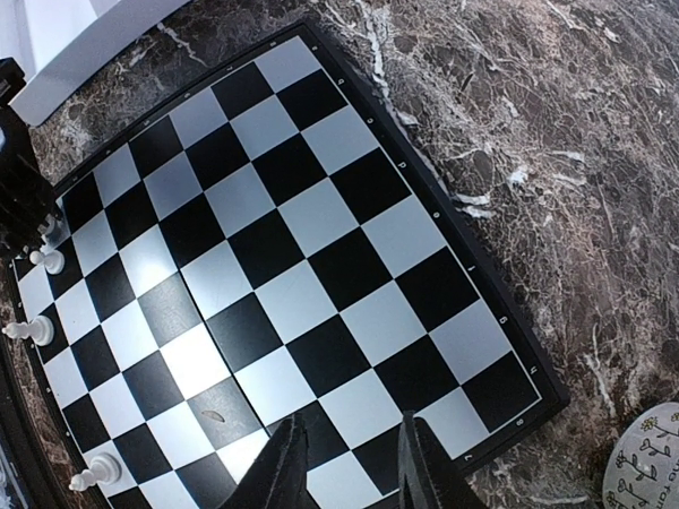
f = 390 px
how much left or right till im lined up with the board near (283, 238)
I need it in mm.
left: 36 millimeters
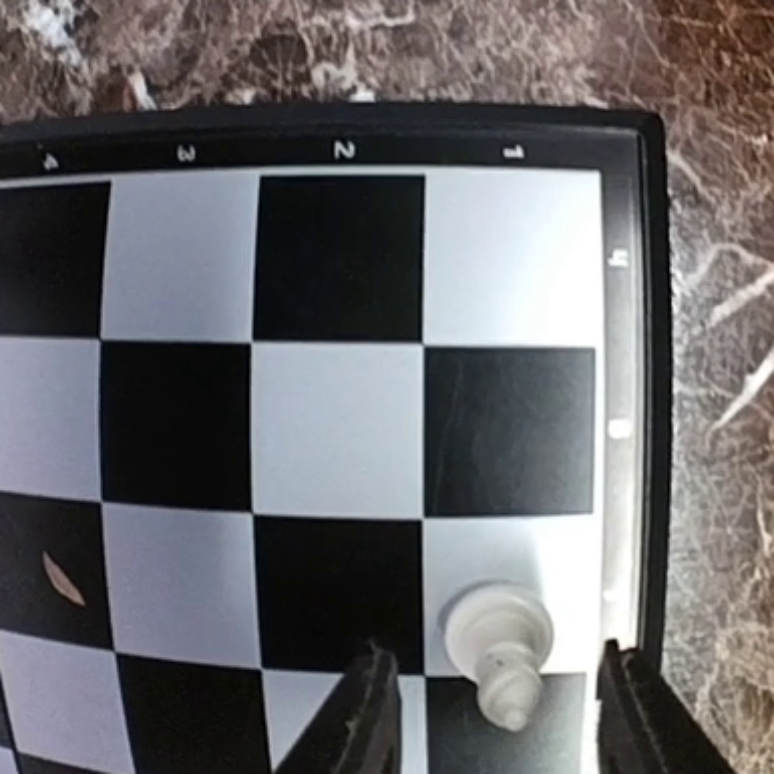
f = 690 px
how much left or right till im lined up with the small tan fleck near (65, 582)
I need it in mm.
left: 87 millimeters
